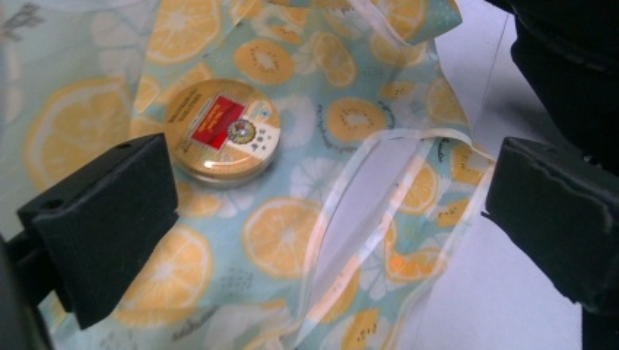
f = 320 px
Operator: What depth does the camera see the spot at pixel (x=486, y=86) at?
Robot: 0.307 metres
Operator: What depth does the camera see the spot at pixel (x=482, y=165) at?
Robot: 0.238 metres
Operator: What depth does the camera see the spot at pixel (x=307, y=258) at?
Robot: 0.190 metres
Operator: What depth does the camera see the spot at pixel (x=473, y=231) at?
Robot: 0.229 metres
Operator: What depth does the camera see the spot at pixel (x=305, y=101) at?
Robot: 0.241 metres
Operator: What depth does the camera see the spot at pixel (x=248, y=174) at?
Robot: 0.191 metres
